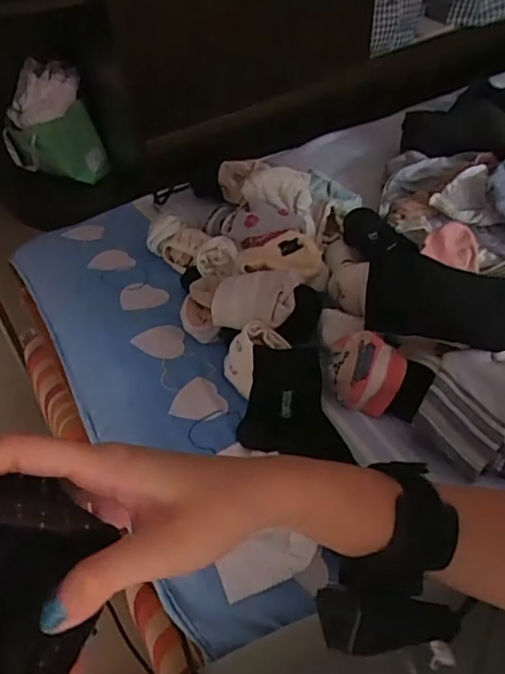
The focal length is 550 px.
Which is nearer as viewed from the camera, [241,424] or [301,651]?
[301,651]

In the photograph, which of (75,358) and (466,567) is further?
(75,358)

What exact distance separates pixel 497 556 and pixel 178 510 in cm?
18.4

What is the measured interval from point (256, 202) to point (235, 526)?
486mm

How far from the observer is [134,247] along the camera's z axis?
81.0cm

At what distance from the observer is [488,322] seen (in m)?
0.598

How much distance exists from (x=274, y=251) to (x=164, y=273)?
0.643ft

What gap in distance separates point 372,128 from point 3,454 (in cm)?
95.4

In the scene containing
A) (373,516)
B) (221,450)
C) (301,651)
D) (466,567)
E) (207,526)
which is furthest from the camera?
(221,450)

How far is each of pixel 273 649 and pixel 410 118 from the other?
30.87 inches

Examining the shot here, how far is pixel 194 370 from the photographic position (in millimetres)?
623

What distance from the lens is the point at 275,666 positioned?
15.83 inches

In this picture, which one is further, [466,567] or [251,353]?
[251,353]

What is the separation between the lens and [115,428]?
57.5 centimetres

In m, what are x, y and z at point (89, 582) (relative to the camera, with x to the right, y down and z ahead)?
(-0.061, 0.091, 0.206)

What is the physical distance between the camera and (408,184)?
80.4 cm

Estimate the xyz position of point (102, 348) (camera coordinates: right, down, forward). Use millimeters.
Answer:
(-181, 14, 653)

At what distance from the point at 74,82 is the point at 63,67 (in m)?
0.163

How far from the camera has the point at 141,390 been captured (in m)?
0.603

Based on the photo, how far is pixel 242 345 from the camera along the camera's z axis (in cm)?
57.2

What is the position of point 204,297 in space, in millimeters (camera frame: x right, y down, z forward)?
(-55, -46, 624)

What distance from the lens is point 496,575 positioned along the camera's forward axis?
311mm

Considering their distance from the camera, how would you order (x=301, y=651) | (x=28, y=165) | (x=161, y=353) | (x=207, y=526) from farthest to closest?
(x=28, y=165), (x=161, y=353), (x=301, y=651), (x=207, y=526)
